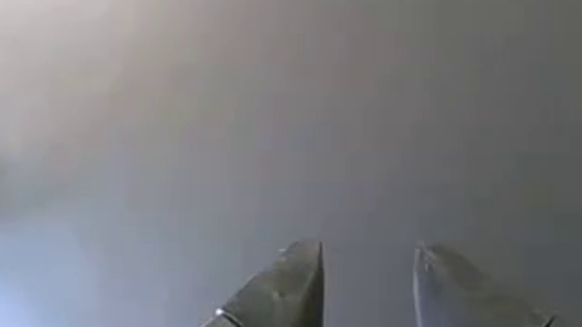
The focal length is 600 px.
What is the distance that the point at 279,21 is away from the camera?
0.781ft

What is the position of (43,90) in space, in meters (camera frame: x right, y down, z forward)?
(-0.112, -0.033, 0.278)

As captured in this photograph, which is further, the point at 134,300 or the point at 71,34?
the point at 71,34

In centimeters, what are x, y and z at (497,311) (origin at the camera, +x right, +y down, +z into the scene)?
(2.6, 1.9, 7.5)

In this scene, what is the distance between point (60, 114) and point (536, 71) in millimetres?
198

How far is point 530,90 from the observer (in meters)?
0.195

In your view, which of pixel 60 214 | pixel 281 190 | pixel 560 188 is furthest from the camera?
pixel 60 214

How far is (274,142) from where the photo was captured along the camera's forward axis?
227 millimetres

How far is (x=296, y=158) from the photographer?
0.222 meters

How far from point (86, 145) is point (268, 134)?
0.280 feet

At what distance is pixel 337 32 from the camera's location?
0.745ft

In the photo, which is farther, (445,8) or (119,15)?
(119,15)

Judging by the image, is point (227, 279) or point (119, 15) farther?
point (119, 15)

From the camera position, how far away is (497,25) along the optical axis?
0.204m

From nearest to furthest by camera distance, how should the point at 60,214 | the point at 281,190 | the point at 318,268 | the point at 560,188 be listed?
the point at 318,268 < the point at 560,188 < the point at 281,190 < the point at 60,214

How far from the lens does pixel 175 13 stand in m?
0.259

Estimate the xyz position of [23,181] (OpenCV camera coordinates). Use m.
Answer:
(-0.118, 0.008, 0.270)

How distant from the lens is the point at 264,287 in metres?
0.083

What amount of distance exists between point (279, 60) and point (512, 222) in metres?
0.105

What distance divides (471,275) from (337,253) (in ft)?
0.400

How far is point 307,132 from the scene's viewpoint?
223 millimetres

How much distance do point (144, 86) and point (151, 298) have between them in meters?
0.088

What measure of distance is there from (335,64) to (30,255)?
0.498 feet
